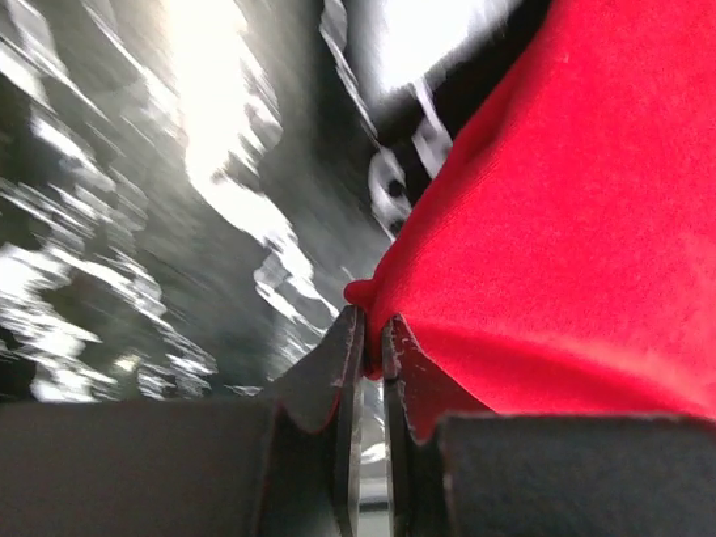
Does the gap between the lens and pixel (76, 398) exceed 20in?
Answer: no
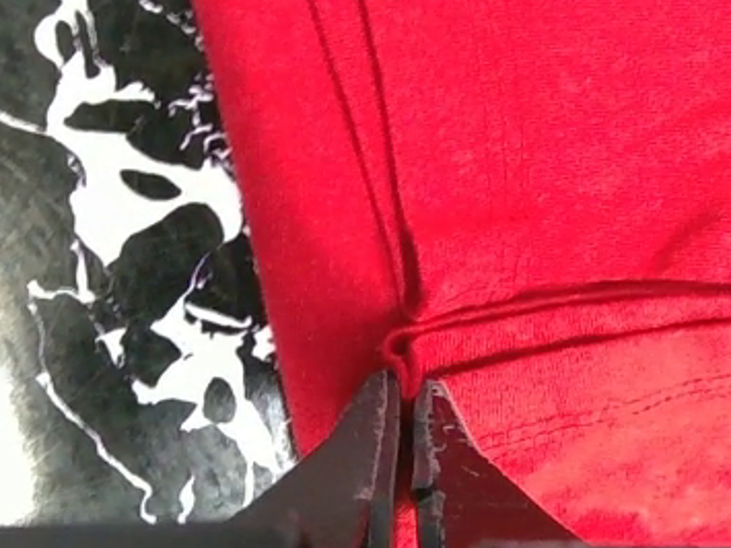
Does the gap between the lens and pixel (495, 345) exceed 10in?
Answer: no
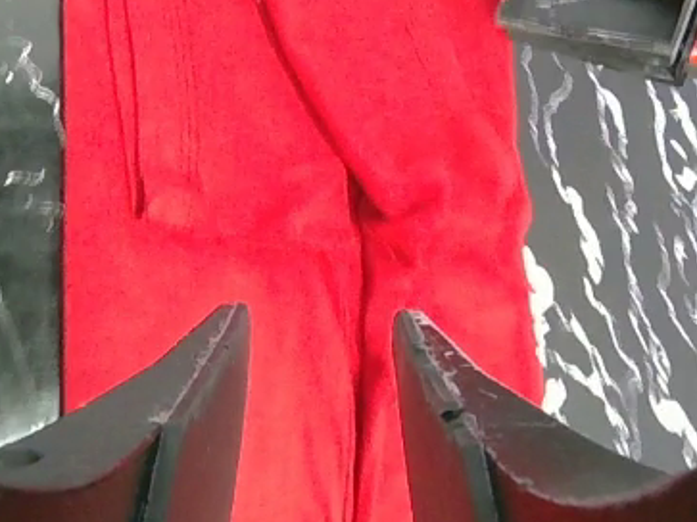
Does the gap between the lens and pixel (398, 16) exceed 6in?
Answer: yes
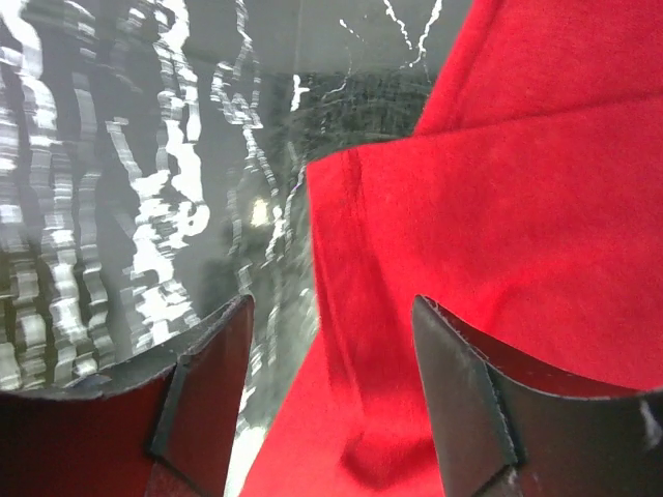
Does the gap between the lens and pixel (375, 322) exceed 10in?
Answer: no
